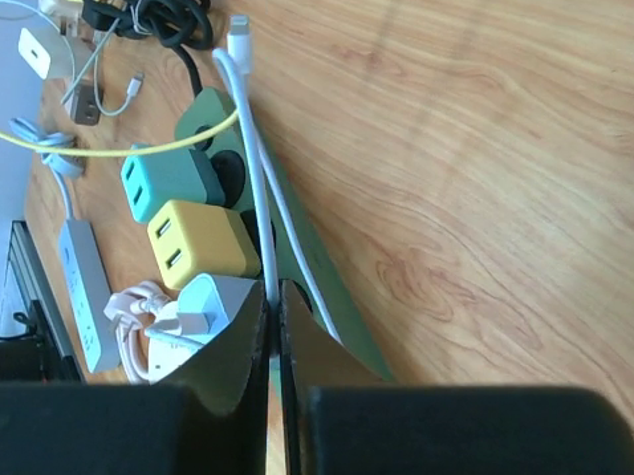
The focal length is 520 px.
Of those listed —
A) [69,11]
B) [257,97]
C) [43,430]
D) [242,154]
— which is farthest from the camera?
[69,11]

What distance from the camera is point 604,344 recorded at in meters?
0.176

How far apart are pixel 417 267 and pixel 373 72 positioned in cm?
9.6

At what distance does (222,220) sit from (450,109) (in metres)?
0.125

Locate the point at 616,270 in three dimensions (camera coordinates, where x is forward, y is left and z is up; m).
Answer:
(0.173, -0.097, -0.010)

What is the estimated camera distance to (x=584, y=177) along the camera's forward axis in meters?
0.180

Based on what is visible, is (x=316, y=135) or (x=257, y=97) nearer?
(x=316, y=135)

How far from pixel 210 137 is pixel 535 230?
7.17 inches

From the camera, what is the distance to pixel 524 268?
7.70 inches

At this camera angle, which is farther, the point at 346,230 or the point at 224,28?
the point at 224,28

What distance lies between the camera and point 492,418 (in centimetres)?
3.4

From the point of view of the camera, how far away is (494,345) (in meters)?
0.205

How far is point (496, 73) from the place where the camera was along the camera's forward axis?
0.665 ft

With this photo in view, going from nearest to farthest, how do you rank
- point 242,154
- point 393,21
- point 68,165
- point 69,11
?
1. point 393,21
2. point 242,154
3. point 69,11
4. point 68,165

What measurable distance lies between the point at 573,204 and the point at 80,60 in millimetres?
525

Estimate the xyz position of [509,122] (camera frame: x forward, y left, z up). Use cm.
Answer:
(19.9, -7.3, 4.4)

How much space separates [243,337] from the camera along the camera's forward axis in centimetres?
9.8

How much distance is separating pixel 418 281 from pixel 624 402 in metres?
0.087

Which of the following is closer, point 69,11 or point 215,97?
point 215,97

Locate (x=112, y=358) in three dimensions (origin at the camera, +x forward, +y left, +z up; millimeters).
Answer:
(474, 193, -114)

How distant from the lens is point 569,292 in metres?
0.184

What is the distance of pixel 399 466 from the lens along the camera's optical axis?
31 mm

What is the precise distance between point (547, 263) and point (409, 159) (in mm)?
75
